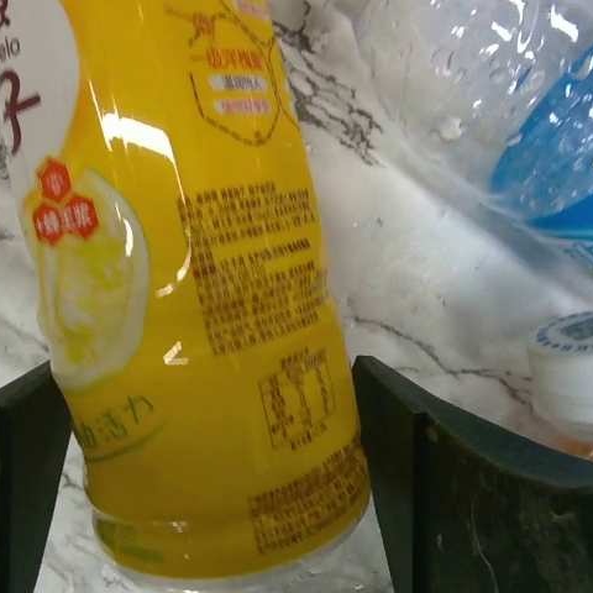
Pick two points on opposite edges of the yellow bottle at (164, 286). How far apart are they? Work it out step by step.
Real size ≈ 5.9 cm
Opposite edges: (39, 311), (323, 255)
Size in the image = sqrt((323 - 39)^2 + (311 - 255)^2) = 289 px
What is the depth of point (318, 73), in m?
0.149
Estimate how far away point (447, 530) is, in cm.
8.4
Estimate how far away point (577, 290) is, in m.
0.159
